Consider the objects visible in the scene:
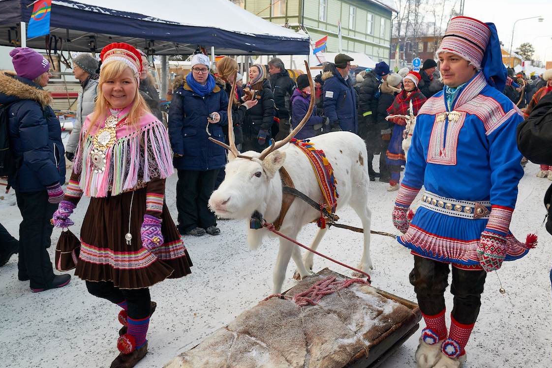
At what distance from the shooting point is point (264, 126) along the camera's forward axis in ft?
21.9

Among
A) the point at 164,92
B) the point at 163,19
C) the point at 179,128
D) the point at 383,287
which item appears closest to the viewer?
the point at 383,287

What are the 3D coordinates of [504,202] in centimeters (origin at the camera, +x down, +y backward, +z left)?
(10, -201, -121)

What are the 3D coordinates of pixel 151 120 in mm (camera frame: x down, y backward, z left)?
(-420, -2553, 821)

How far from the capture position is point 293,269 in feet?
13.6

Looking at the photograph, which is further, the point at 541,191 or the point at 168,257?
the point at 541,191

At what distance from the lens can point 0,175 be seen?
3.59 m

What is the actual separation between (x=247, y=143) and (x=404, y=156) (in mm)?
2993

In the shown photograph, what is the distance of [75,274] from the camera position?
257 cm

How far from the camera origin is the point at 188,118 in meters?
4.80

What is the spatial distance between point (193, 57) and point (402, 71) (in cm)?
814

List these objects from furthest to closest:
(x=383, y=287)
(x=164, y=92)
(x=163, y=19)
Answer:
(x=164, y=92), (x=163, y=19), (x=383, y=287)

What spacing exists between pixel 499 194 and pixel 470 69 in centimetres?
76

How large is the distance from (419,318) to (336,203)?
4.05 feet

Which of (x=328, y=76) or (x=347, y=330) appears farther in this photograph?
(x=328, y=76)

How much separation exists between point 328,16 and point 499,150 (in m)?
30.4

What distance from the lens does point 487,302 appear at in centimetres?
342

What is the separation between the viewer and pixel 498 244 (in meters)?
2.00

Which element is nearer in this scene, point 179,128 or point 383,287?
point 383,287

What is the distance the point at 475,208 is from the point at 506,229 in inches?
8.6

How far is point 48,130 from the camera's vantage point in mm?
3792

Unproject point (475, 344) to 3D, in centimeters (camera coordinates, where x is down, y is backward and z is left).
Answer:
(120, -286, -149)

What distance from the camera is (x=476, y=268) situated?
2241 mm
